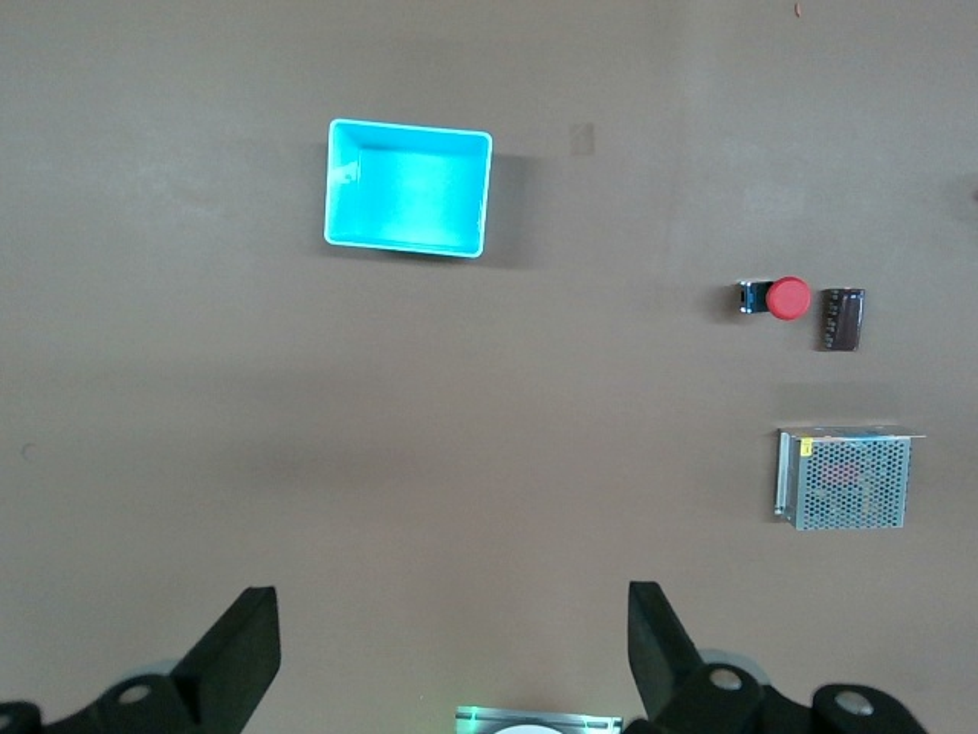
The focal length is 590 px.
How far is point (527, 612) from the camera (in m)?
0.666
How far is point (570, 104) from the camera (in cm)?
57.2
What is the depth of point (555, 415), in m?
0.625
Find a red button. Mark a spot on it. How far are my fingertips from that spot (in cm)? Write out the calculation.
Where the fingertips would meet: pixel (456, 597), depth ~ 16.4 cm
Red button: pixel (789, 297), depth ~ 52.5 cm
Forward = object depth - fingertip depth = 52.5 - 16.4 = 36.1 cm
Right of the fingertips ~ 27.4 cm
Down from the fingertips ~ -13.0 cm
Total distance = sqrt(forward**2 + right**2 + down**2) = sqrt(36.1**2 + 27.4**2 + (-13.0)**2) = 47.1 cm
